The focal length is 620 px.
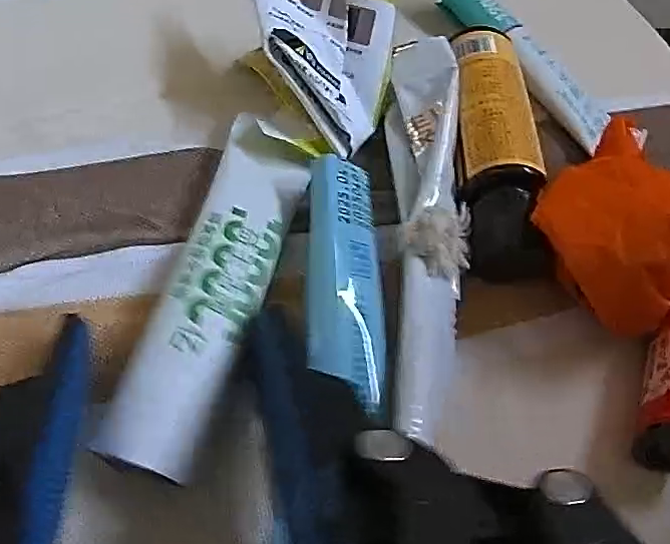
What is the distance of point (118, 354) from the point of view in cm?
11.9

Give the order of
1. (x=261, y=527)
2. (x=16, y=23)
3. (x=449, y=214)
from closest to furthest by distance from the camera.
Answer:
1. (x=261, y=527)
2. (x=449, y=214)
3. (x=16, y=23)

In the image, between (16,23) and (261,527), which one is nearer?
(261,527)

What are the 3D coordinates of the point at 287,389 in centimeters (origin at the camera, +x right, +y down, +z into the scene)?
(-0.7, 1.9, 10.0)

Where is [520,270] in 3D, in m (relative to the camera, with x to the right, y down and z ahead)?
(0.044, 0.001, 0.140)

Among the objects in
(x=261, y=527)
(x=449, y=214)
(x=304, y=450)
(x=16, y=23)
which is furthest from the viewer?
(x=16, y=23)

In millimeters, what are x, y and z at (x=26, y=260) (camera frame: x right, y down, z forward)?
(-68, -1, 124)

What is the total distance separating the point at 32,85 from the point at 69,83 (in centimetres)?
1.1

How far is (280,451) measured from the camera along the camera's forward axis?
92mm

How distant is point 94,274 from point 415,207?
2.85 inches

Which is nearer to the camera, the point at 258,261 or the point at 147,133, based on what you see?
the point at 258,261

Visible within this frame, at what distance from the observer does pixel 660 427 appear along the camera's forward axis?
11.9 centimetres

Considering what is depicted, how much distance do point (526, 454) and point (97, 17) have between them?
172mm

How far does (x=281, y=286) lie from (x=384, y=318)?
24mm

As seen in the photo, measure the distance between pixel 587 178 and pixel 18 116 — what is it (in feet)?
0.469

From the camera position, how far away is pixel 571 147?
175 mm

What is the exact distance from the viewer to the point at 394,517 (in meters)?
0.075

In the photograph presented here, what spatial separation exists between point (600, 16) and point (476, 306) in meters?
0.157

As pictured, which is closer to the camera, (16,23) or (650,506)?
(650,506)

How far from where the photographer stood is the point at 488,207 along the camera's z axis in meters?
0.140

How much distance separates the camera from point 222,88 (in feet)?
0.533

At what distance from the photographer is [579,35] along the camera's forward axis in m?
0.211

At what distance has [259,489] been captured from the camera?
11.2 centimetres
